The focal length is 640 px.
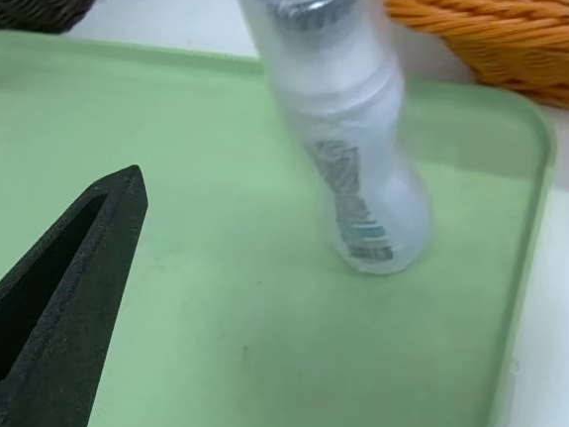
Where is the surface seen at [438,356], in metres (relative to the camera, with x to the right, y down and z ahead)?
(0.064, 0.058, 0.259)

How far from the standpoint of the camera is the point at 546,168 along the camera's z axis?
0.923 ft

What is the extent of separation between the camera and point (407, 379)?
0.257 m

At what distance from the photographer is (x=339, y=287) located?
0.942 ft

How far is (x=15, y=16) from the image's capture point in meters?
0.415

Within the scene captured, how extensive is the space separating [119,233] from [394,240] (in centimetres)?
16.8

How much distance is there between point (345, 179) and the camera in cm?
22.2

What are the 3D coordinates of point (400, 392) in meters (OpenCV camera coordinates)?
(0.047, 0.072, 0.256)

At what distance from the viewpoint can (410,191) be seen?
0.800 feet

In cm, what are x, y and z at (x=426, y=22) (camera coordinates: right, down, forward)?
(5.5, -7.3, 24.4)

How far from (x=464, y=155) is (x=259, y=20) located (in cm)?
16.1

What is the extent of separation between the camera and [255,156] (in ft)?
1.114

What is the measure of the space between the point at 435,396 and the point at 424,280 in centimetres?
5.1

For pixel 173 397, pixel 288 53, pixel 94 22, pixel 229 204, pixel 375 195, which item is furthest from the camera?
pixel 94 22

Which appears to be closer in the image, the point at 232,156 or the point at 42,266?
the point at 42,266

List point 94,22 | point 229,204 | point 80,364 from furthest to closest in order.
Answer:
point 94,22 > point 229,204 > point 80,364

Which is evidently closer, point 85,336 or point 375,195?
point 85,336

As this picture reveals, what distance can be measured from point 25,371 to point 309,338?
8.27 inches

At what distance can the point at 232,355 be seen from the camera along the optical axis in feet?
0.933

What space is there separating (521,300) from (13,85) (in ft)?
1.108

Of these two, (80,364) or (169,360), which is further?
(169,360)

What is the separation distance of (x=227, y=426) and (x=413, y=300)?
94mm

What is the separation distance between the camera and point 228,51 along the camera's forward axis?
0.392m
